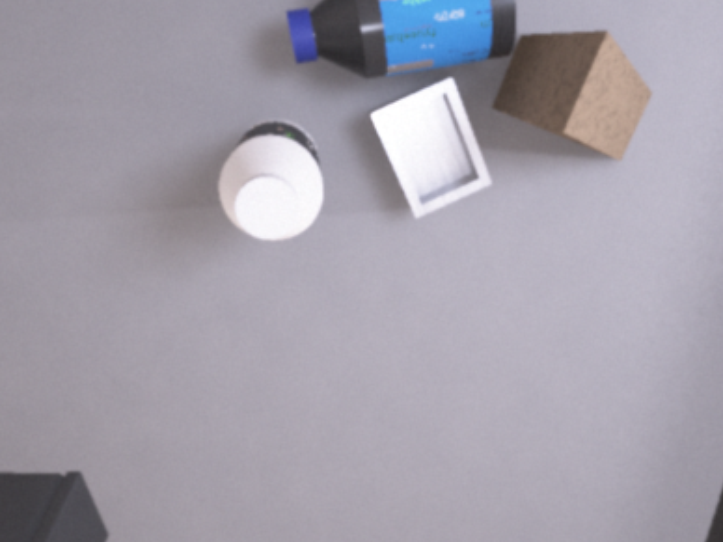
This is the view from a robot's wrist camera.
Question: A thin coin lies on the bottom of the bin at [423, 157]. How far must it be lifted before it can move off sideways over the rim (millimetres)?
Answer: 23

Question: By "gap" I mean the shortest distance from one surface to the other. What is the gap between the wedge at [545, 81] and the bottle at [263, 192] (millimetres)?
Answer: 124

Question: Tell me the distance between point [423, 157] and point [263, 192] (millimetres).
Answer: 174

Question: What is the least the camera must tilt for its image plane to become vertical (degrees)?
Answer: 72

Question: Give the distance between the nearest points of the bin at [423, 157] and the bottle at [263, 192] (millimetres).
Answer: 42

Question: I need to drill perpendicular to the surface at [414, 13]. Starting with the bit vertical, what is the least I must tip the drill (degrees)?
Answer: 4

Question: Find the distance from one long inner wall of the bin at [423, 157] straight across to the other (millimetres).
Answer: 43

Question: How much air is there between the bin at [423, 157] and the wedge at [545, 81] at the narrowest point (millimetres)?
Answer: 23

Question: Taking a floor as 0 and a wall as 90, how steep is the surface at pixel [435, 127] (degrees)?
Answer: 0

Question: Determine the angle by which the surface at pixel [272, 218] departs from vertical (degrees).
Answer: 90

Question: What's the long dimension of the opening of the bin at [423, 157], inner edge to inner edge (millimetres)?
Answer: 61

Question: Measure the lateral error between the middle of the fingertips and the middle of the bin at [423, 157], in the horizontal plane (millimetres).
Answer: 66

